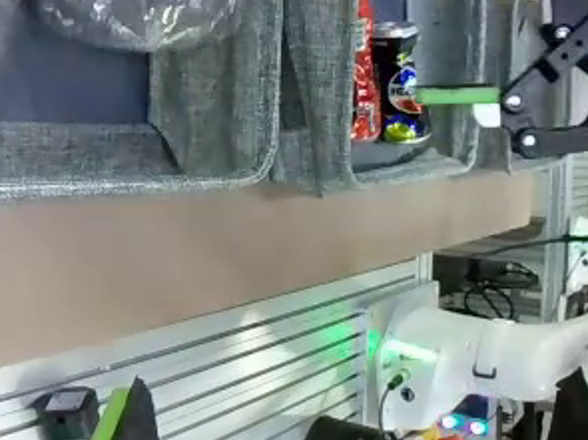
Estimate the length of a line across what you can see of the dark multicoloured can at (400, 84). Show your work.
Actual size ≈ 11.4 cm
Endpoints: (393, 23), (407, 142)
Size in pixels = √((407 - 393)² + (142 - 23)²) = 120 px
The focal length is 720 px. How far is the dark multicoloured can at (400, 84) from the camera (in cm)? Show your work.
Distance from the camera = focal length · actual size / size in pixels = 720 · 11.4 / 120 = 68.4 cm
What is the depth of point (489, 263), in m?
2.283
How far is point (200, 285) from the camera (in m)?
0.522
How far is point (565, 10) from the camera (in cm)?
30.5
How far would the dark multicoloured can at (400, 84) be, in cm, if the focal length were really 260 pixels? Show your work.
Distance from the camera = focal length · actual size / size in pixels = 260 · 11.4 / 120 = 24.7 cm
